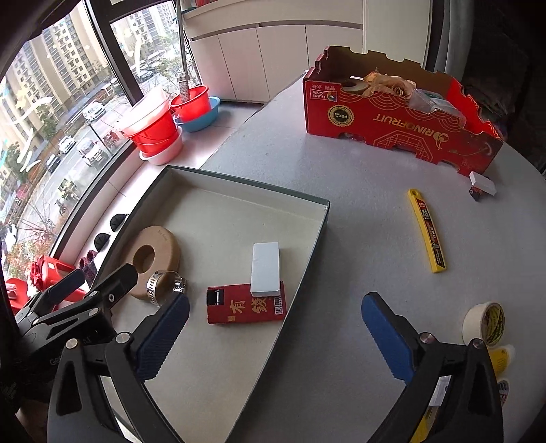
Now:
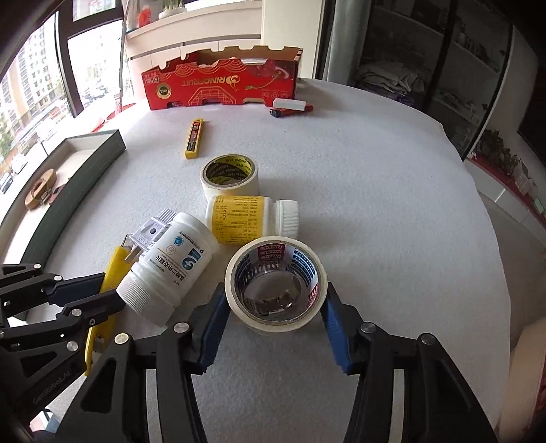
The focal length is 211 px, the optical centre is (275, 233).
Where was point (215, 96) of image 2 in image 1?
[412, 145]
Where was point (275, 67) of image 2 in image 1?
[485, 142]
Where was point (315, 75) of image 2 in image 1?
hidden
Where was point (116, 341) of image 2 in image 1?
on the gripper
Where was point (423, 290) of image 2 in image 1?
out of view
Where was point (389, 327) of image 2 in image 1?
out of view
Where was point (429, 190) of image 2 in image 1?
out of view
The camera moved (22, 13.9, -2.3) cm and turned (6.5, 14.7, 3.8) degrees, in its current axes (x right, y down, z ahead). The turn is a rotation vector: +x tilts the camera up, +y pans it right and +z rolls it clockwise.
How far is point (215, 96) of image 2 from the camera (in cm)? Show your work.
Match in image 1: (412, 145)
Lens distortion: too large to triangulate
Estimated depth: about 30.1 cm
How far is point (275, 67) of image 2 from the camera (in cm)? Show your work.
Match in image 1: (485, 142)
Lens distortion: too large to triangulate
Estimated depth: about 25.0 cm
